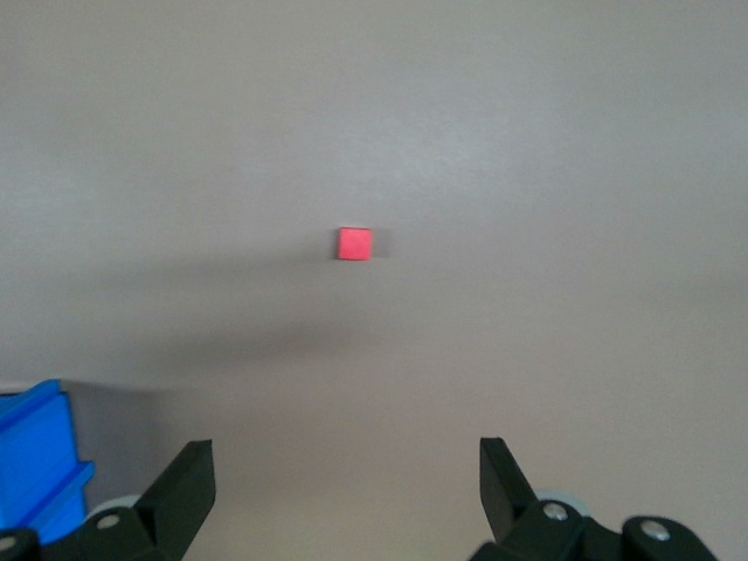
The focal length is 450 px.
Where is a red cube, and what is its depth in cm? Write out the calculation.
Location: (354, 240)
Edge pixels: (338, 243), (371, 243)
Size in pixels = 371 − 338 = 33 px
Physical size ≈ 3.8 cm
Depth = focal length × physical size / size in pixels = 450 × 3.8 / 33 = 51.8 cm
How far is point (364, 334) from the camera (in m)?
0.58
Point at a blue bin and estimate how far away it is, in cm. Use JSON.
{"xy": [42, 473], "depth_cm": 51.4}
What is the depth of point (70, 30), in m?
0.50
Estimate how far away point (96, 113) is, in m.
0.52
